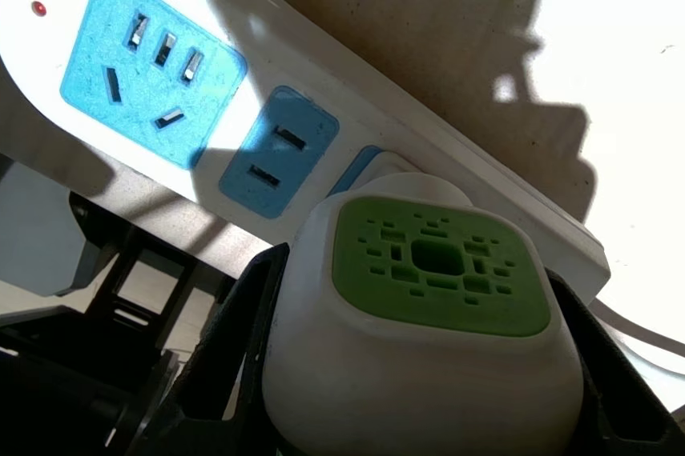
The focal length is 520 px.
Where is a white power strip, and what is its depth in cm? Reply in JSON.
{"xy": [297, 58], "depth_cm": 11.8}
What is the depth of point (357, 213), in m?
0.09
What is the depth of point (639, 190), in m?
0.18
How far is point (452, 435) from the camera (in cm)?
7.3
